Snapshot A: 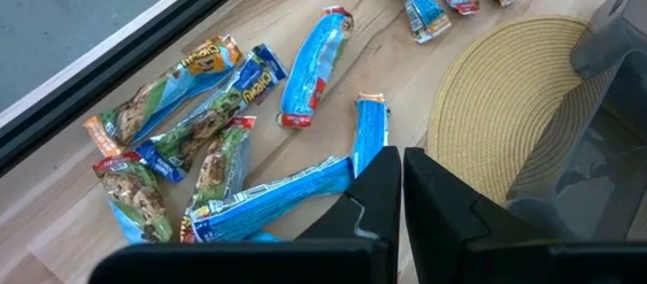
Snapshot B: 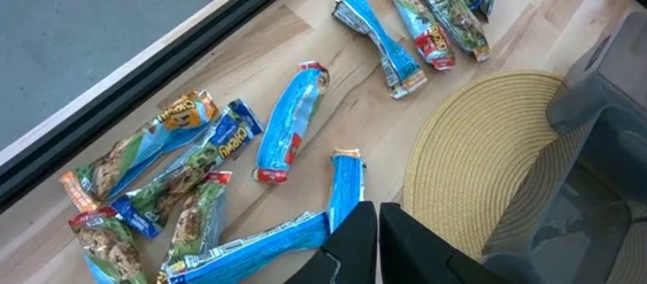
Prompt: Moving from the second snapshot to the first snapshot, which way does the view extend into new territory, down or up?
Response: down

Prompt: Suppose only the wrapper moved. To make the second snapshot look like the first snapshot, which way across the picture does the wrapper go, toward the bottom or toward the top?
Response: toward the top

